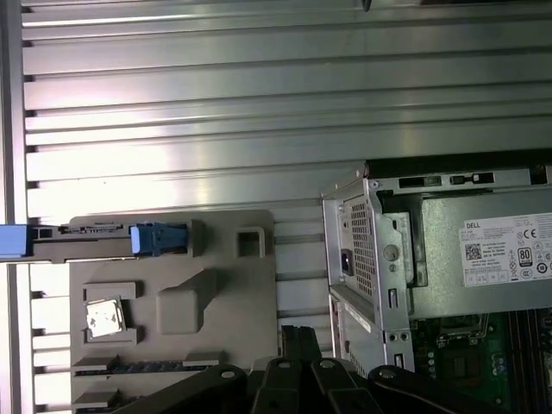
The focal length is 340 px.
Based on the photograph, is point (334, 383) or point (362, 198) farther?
point (362, 198)

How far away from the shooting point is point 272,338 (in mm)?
362

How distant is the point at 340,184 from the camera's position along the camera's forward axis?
0.907ft

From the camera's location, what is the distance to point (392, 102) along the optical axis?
386 millimetres

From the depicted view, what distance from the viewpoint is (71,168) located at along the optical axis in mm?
371

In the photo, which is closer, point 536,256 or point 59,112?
point 536,256

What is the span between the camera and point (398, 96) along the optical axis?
1.267ft

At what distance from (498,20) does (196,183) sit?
39.8 cm

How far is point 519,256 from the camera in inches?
8.60

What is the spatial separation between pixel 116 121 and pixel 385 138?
0.983 feet

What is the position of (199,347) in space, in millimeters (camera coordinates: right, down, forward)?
(-81, 143, 360)

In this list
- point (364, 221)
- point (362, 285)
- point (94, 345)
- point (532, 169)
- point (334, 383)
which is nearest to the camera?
point (334, 383)

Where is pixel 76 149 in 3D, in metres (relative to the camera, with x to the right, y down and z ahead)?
(-0.220, -0.069, 0.373)

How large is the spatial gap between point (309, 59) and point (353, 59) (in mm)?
50

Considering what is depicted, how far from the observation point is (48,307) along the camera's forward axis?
362mm

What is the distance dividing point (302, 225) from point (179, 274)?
5.56 inches

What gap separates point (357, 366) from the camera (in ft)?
0.866

